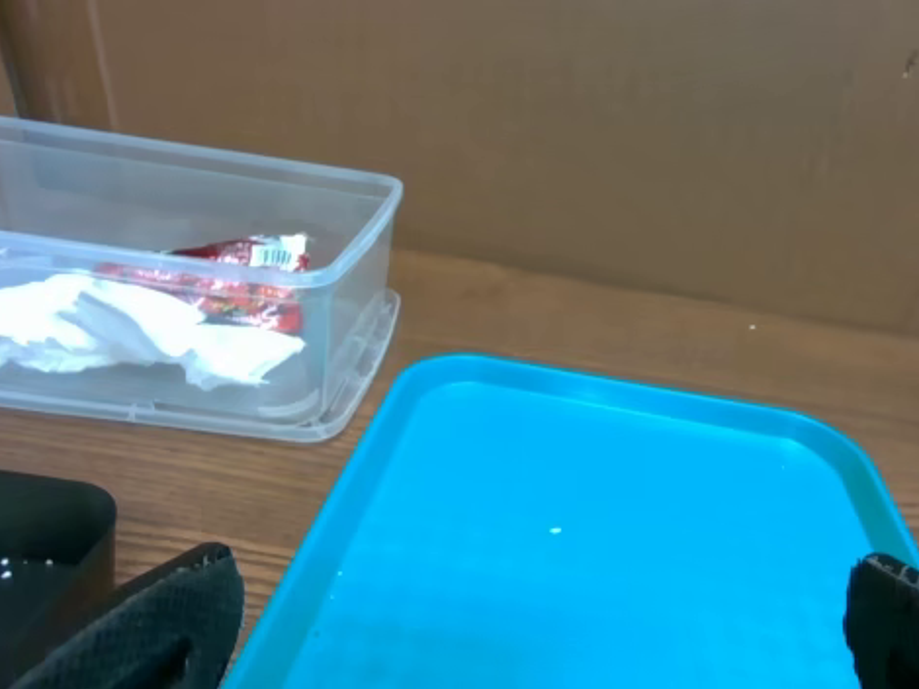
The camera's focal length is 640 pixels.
Q: What advance is still needed to bring the fingertips level with the tray at [591, 537]? Tell me briefly.
A: Something like 18.1 cm.
Q: What advance is still needed to bring the fingertips level with the red snack wrapper at [239, 302]? Tell me briefly.
A: Something like 22.7 cm.
Q: how far left-right is the red snack wrapper at [239, 302] relative to the hand
Tell me briefly.
A: About 15.6 cm to the left.
Q: What side-to-side motion aligns the claw with the tray at [591, 537]? Tell me briefly.
A: 2.2 cm to the right.
